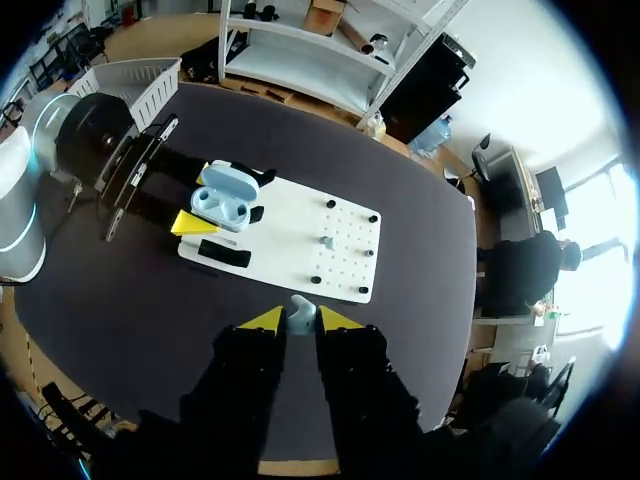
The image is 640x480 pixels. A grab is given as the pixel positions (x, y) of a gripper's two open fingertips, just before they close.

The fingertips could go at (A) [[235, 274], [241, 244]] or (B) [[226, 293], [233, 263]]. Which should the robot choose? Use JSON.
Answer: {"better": "A", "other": "finger_hits_object"}

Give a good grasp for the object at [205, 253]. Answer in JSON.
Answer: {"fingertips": [[220, 270], [229, 240]]}

